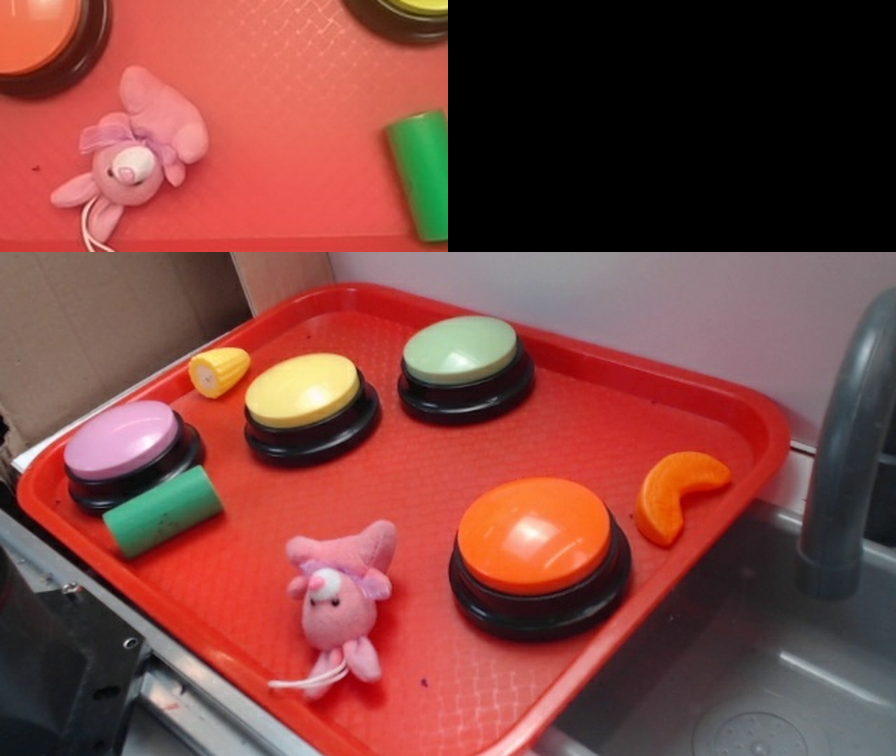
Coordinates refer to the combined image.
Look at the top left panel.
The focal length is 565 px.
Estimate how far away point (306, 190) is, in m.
0.299
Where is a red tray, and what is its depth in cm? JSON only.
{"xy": [262, 33], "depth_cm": 30.0}
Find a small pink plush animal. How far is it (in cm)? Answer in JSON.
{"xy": [132, 157], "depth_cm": 26.3}
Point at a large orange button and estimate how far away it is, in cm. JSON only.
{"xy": [16, 9], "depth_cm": 26.3}
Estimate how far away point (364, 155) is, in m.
0.300
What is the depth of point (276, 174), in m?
0.299
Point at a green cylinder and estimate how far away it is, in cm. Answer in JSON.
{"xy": [431, 177], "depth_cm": 27.8}
